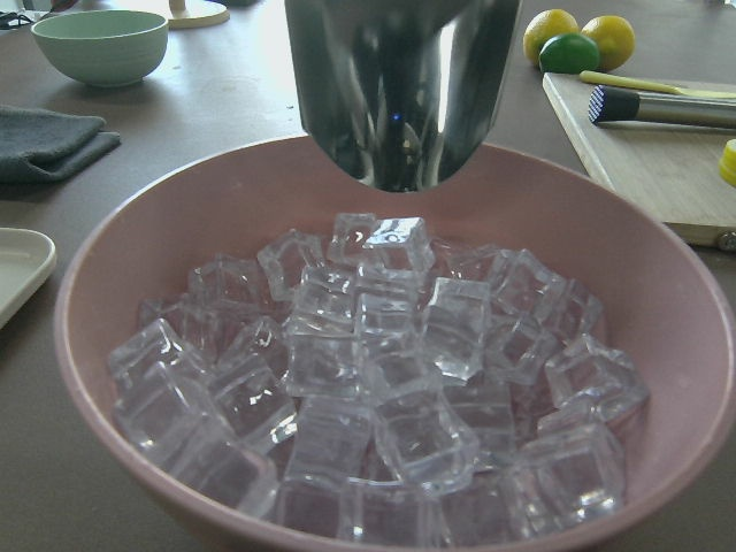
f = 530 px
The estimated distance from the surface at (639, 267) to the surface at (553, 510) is 0.120 m.
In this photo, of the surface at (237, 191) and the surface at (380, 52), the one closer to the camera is the surface at (380, 52).
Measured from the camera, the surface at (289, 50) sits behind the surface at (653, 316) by 0.499 m.
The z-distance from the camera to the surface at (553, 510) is 0.143 m.
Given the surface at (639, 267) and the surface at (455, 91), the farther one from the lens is the surface at (639, 267).
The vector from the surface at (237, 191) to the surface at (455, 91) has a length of 0.126 m.
